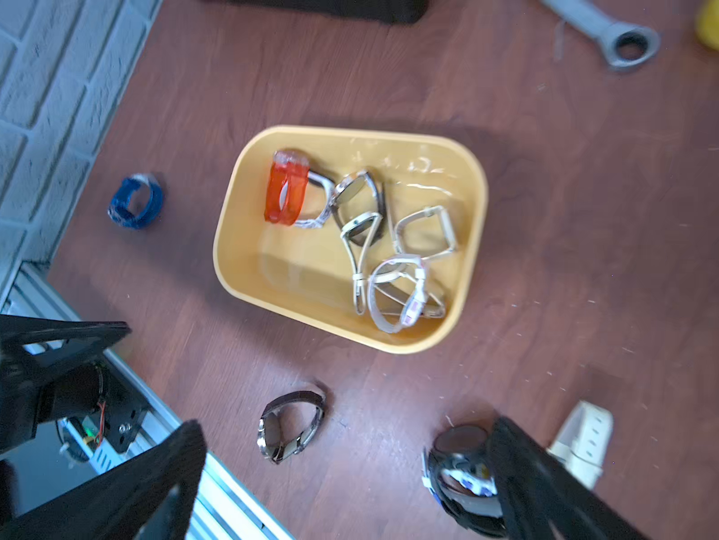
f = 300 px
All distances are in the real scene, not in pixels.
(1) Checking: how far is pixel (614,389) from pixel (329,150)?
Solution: 12.1 inches.
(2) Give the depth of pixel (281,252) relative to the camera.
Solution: 13.6 inches.
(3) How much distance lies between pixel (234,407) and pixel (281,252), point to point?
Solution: 6.8 inches.
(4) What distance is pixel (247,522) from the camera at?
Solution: 12.6 inches.
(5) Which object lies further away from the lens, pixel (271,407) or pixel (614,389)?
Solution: Pixel (271,407).
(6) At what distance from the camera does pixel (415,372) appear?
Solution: 11.3 inches.
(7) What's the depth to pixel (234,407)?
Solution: 13.5 inches.
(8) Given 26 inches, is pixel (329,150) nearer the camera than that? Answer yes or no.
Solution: Yes.
